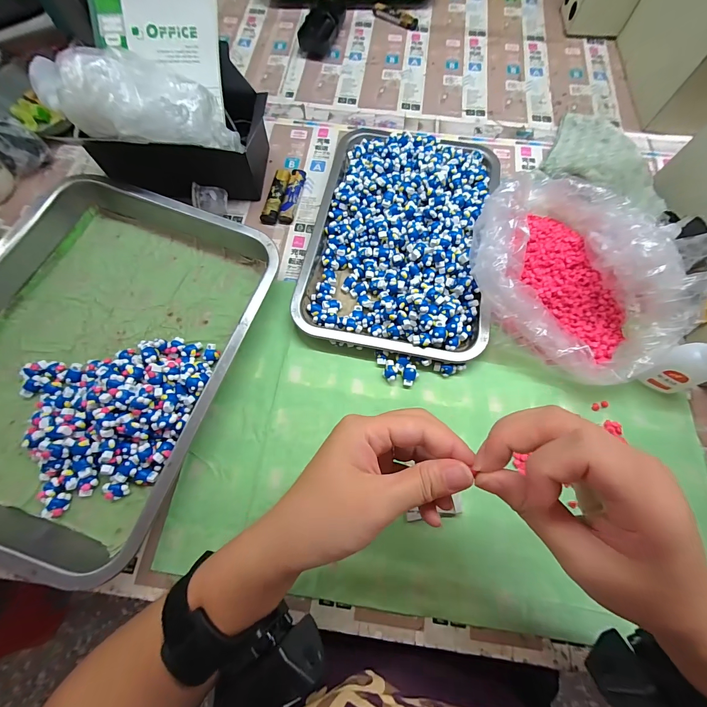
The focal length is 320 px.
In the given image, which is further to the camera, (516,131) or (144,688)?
(516,131)

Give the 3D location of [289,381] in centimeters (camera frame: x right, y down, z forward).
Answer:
(-6.8, 3.0, 34.0)

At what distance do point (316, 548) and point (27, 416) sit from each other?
1.133 feet

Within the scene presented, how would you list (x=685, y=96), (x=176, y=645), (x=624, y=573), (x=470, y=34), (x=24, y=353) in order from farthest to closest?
1. (x=470, y=34)
2. (x=685, y=96)
3. (x=24, y=353)
4. (x=176, y=645)
5. (x=624, y=573)

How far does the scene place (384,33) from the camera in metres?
0.540

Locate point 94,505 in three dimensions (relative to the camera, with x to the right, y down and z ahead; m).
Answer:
(-0.241, 0.141, 0.300)

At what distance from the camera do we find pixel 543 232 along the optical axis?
37.0 centimetres

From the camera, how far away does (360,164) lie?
417mm

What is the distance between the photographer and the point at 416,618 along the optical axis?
26.9 cm

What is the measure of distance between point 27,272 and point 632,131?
79.7 centimetres

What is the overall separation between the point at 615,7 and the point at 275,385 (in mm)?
763

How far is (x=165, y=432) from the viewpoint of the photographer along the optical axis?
0.305 m

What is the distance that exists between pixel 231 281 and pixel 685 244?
502 mm

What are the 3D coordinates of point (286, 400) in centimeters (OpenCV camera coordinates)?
(-6.9, 4.9, 33.4)

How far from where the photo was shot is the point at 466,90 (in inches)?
19.65

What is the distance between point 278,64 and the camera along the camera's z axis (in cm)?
51.3

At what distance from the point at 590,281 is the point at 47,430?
557 mm

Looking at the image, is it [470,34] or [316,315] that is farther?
[470,34]

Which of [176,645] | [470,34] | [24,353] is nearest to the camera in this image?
[176,645]

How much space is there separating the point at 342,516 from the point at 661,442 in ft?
1.104

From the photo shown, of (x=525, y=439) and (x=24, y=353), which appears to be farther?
(x=24, y=353)

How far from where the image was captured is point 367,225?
0.382 metres

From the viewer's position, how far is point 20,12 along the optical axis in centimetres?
57.2
